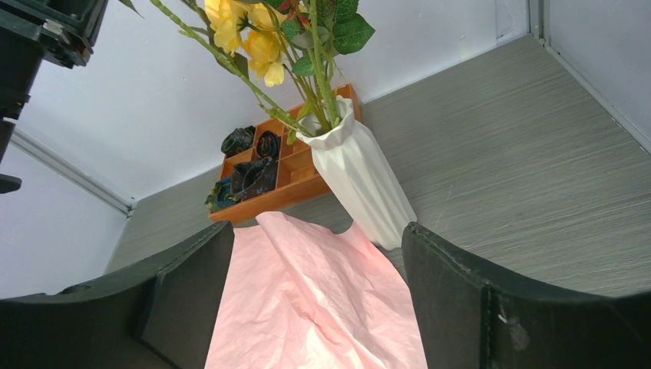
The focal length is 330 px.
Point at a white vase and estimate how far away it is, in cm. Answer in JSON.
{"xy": [348, 159], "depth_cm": 36.6}
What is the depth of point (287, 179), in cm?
69.7
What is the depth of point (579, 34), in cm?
52.2
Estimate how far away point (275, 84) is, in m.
0.346
